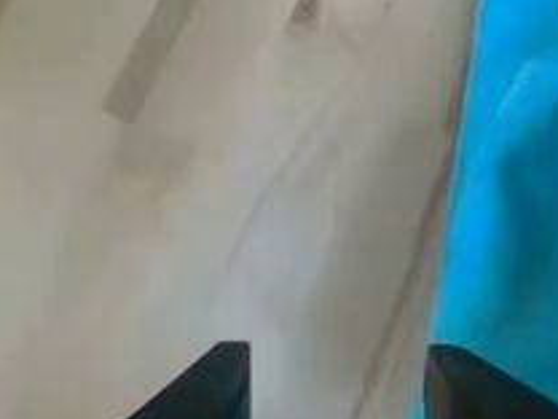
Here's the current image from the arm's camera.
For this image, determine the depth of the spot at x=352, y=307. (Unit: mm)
296 millimeters.
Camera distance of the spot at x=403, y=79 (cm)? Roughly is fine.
32 centimeters.
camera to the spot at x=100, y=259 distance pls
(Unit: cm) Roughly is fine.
28 centimeters.
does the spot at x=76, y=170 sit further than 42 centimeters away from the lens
No.
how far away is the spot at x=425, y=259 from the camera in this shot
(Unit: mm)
304 millimeters.
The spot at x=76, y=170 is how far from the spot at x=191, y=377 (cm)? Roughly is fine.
20 centimeters.
